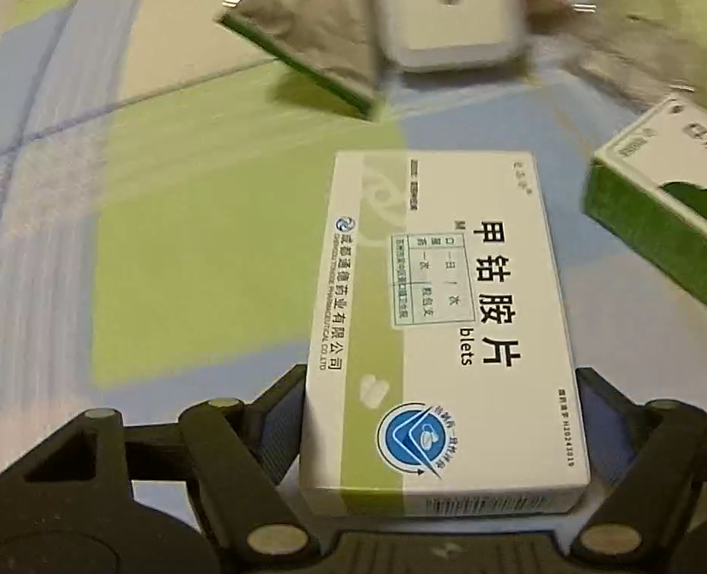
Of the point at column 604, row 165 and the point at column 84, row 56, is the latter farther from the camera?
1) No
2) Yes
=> 2) Yes
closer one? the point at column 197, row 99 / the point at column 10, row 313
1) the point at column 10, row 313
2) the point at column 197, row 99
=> 1) the point at column 10, row 313
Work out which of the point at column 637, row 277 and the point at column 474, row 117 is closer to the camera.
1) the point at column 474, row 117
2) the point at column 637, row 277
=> 2) the point at column 637, row 277
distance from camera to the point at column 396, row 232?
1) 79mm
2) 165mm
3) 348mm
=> 2) 165mm
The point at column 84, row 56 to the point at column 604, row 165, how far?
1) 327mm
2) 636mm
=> 1) 327mm
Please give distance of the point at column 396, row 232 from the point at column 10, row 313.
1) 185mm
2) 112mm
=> 1) 185mm
